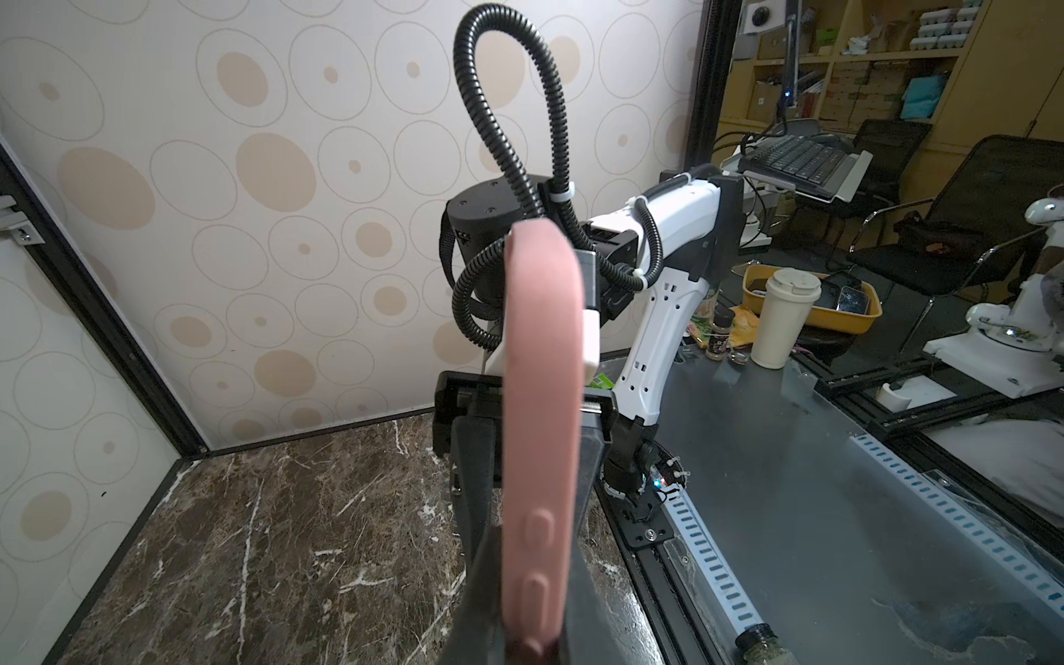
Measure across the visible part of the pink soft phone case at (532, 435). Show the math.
Real size ~ 1.1 cm
Edges: (503, 435), (578, 436)
Size in pixels = sqrt((578 - 503)**2 + (436 - 435)**2) = 75 px
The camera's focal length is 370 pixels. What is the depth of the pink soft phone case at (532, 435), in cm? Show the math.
Depth = focal length * real size / size in pixels = 370 * 1.1 / 75 = 5.4 cm
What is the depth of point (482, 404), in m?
0.193
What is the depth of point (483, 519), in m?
0.164
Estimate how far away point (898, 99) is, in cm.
270.7
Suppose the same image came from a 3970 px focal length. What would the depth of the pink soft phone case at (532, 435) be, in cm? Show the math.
Depth = focal length * real size / size in pixels = 3970 * 1.1 / 75 = 58.2 cm
